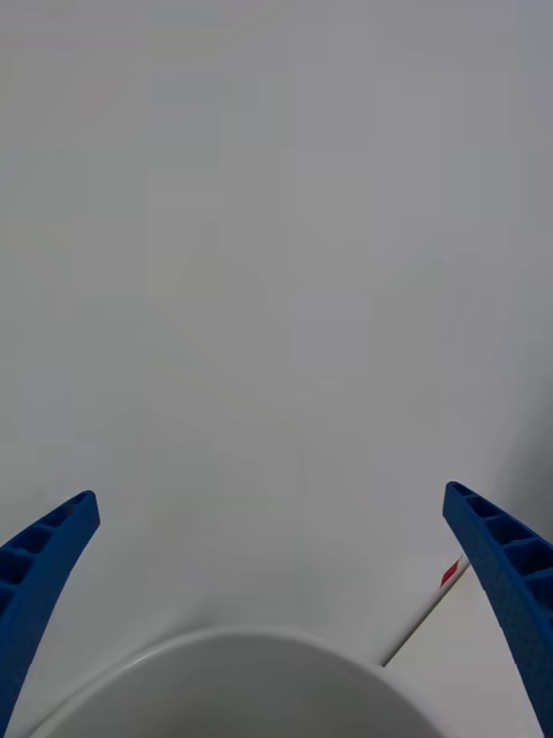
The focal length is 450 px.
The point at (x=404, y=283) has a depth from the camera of 12.3 in.
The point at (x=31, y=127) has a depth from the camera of 5.6 in.
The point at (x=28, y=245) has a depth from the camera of 5.9 in.
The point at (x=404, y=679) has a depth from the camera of 17.2 in.
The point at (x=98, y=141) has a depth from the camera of 6.1 in.
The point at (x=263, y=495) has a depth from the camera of 10.3 in.
